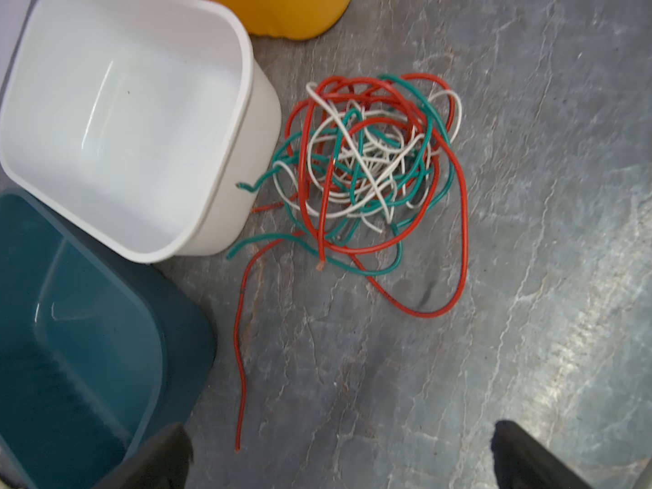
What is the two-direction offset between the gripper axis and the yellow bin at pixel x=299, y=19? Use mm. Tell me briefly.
Shift 21 millimeters to the left and 137 millimeters up.
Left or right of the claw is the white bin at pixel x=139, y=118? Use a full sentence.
In the photo, the white bin at pixel x=139, y=118 is found to the left of the gripper.
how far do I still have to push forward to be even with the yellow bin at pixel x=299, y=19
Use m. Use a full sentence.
The forward distance from the fingertips along the tool axis to the yellow bin at pixel x=299, y=19 is 0.204 meters.
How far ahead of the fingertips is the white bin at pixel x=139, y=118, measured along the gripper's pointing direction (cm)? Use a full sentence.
Moving straight along its axis, the tool tip reaches the level of the white bin at pixel x=139, y=118 after 26.7 centimeters.
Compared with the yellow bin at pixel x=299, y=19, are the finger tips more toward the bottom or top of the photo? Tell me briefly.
The finger tips are nearer the bottom of the photo than the yellow bin at pixel x=299, y=19.
